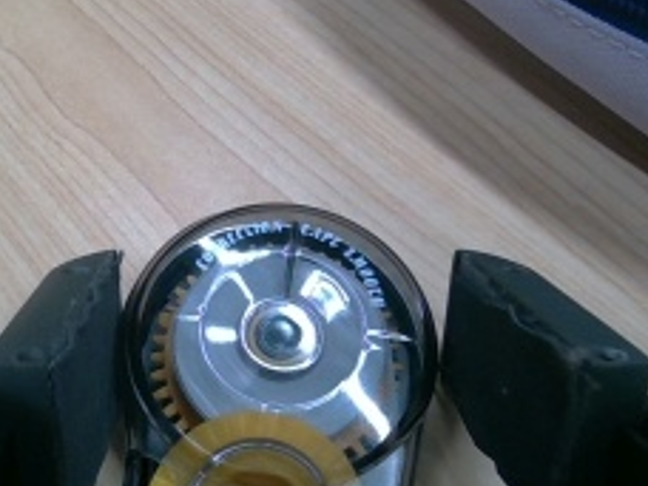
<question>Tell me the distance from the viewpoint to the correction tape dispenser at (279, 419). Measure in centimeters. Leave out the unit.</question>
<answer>7.6</answer>
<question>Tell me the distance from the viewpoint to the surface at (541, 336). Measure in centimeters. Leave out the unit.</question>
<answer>7.3</answer>
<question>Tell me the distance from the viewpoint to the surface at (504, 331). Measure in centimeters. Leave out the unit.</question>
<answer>8.0</answer>
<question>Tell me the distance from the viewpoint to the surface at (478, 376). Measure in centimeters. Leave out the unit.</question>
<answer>8.6</answer>
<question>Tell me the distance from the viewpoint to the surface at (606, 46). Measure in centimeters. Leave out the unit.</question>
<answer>11.7</answer>
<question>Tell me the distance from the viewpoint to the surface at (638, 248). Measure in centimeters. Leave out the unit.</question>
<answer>13.0</answer>
